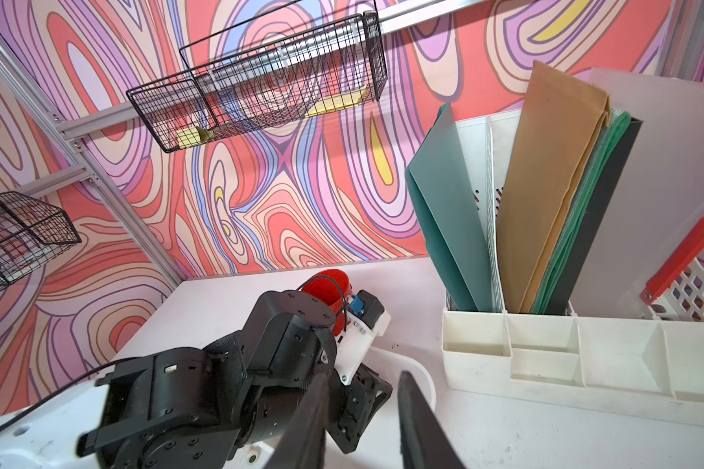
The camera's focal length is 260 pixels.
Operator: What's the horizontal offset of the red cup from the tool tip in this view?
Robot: Close to 90 millimetres left.
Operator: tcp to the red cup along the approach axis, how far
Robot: The red cup is 360 millimetres ahead.
